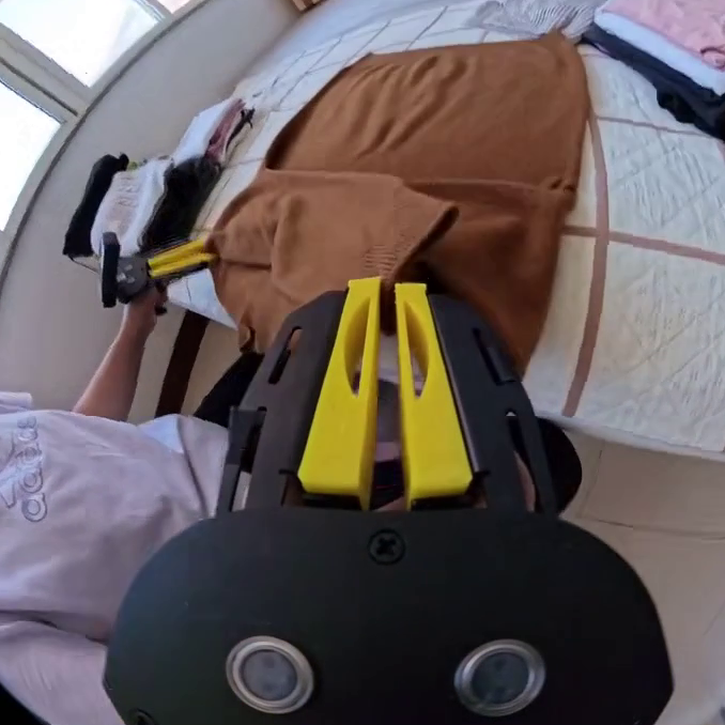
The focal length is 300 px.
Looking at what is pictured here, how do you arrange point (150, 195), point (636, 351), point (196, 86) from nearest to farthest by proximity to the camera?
point (636, 351) < point (150, 195) < point (196, 86)

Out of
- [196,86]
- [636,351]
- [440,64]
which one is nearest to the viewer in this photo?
[636,351]

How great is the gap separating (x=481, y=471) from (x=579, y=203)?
287mm

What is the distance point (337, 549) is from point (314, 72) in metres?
0.969

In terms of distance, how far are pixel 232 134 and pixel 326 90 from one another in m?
0.294

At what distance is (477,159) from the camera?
26.6 centimetres

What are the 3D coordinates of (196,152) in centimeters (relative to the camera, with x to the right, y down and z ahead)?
(-44.0, -50.7, 57.4)

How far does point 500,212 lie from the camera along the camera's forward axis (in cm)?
22.8

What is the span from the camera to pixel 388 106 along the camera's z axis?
361 mm

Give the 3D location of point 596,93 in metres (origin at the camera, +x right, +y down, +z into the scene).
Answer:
(0.300, -0.341, 0.203)

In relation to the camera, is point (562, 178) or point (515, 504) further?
point (562, 178)

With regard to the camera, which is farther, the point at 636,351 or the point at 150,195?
the point at 150,195

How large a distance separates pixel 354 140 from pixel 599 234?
0.367 m

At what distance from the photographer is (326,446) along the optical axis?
70 millimetres

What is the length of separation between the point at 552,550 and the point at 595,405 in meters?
0.238

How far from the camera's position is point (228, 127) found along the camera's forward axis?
581 mm

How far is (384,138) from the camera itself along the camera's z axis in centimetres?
34.5

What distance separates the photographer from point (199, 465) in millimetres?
365

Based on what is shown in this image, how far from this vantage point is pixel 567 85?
0.218m

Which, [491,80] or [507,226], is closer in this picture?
[507,226]

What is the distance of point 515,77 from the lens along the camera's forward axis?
25.9 cm

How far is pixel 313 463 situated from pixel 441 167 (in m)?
0.344

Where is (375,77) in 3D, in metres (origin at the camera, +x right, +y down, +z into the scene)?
(0.010, -0.537, 0.404)
